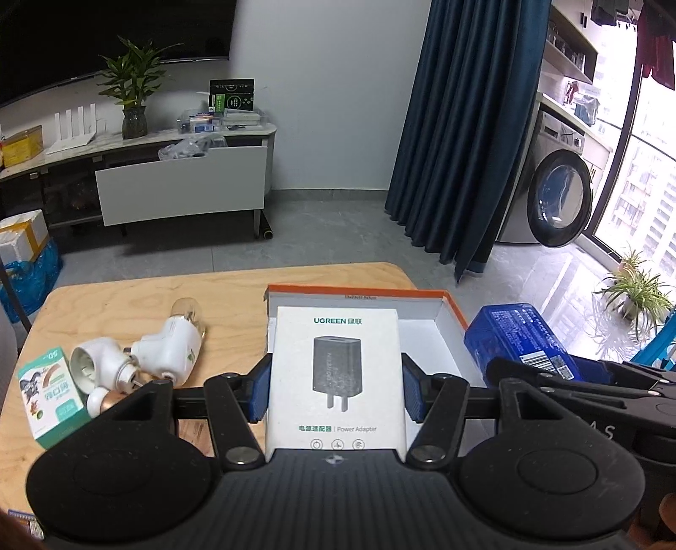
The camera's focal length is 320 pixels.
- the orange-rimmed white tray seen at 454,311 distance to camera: 37 centimetres
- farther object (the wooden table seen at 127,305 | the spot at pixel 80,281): the spot at pixel 80,281
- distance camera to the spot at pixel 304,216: 150 centimetres
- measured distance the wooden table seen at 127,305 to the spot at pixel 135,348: 13 centimetres
